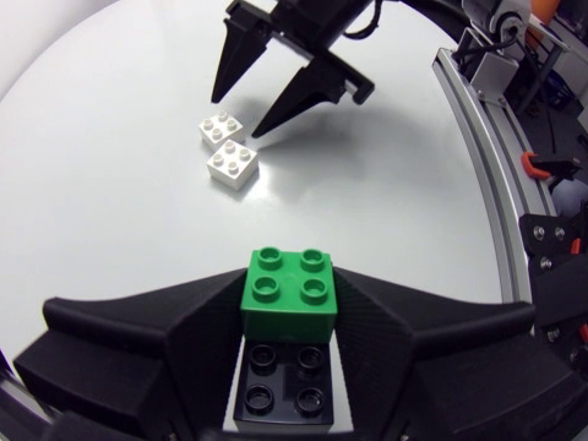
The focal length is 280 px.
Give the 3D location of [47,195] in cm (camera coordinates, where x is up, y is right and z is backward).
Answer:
(2.1, -27.3, -21.7)

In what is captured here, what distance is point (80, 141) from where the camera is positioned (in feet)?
0.82

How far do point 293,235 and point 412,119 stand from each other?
194 mm

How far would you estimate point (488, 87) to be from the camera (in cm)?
25.2

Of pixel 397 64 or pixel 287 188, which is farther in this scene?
pixel 397 64

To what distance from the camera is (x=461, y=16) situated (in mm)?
549

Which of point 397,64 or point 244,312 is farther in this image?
point 397,64

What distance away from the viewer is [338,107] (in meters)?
0.28

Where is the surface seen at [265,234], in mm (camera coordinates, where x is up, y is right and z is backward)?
(-11, -22, -215)

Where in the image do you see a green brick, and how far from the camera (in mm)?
(289,292), 91 mm

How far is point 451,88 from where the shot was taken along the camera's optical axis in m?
0.29

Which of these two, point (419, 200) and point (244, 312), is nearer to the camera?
point (244, 312)

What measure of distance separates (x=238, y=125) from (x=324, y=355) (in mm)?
211

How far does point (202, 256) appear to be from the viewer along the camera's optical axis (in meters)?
0.20

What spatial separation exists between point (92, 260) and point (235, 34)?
23.5cm

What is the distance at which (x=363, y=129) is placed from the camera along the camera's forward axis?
26.7 centimetres

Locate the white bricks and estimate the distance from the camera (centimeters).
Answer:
(232,161), 21.6 centimeters

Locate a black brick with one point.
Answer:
(284, 380)

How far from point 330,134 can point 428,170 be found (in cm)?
10.5

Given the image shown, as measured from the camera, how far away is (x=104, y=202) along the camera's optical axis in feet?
0.72
